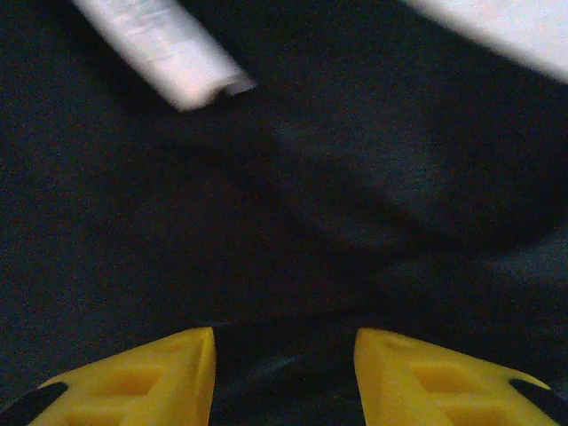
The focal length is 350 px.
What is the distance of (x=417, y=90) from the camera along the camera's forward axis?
0.074 m

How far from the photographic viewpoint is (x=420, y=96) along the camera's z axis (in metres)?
0.075

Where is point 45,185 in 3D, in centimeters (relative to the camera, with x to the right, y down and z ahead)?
(-6.2, -0.8, 9.2)

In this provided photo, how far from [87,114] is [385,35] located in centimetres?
7.1

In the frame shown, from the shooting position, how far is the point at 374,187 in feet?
0.262

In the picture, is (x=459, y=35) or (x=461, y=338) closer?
(x=459, y=35)

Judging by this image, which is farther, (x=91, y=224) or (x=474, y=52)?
(x=91, y=224)

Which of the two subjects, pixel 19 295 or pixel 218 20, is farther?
pixel 19 295

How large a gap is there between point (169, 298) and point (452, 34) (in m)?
0.094

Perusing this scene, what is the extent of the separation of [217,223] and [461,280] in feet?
0.203

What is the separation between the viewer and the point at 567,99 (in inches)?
2.77

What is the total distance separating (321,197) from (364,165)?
0.012 m

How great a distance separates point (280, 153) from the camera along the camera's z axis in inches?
3.18

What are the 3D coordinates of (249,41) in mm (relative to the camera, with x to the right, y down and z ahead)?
(-6, -37, 74)

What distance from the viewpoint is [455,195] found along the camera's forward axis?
0.264 feet

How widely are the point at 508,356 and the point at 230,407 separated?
0.079 metres

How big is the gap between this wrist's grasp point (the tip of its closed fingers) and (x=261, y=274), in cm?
2.0

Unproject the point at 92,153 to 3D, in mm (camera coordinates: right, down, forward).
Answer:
(-47, -15, 87)

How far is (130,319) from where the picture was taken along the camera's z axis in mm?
103

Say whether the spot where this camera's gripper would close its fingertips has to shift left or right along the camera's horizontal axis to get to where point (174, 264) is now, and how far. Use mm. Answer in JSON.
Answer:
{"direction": "left", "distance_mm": 30}

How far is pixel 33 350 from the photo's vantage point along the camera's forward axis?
11.1 cm

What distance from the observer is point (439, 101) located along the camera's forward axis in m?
0.075

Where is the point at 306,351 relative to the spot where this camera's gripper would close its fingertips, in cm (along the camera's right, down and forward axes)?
(0.6, 0.4, 0.5)

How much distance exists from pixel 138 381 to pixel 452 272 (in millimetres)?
75

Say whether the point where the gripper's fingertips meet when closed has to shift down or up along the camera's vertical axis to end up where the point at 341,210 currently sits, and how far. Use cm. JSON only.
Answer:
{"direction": "up", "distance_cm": 3.6}
